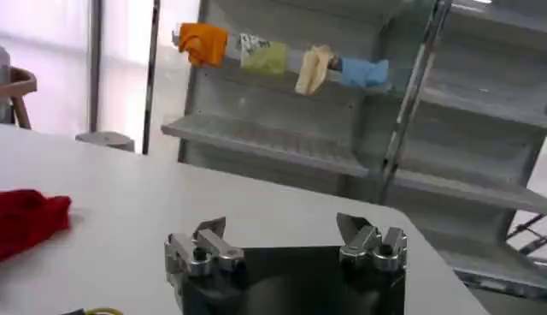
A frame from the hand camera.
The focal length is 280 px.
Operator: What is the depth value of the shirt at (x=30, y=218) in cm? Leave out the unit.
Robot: 33
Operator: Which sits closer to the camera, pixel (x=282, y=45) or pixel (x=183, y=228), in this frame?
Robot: pixel (x=183, y=228)
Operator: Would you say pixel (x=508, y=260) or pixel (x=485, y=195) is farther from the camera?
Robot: pixel (x=508, y=260)
